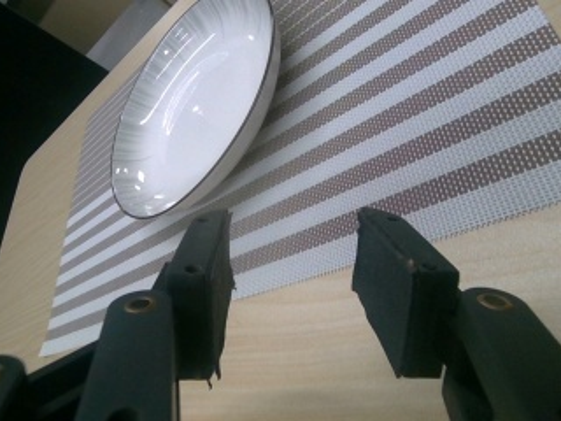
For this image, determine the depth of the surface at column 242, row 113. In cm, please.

27.2 cm

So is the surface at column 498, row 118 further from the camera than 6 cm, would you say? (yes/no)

Yes

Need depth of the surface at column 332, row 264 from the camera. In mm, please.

188 mm

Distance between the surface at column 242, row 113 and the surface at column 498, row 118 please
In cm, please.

16.5 cm

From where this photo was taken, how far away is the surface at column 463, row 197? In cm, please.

15.8 cm

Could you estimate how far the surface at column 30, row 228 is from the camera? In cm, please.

51.2 cm

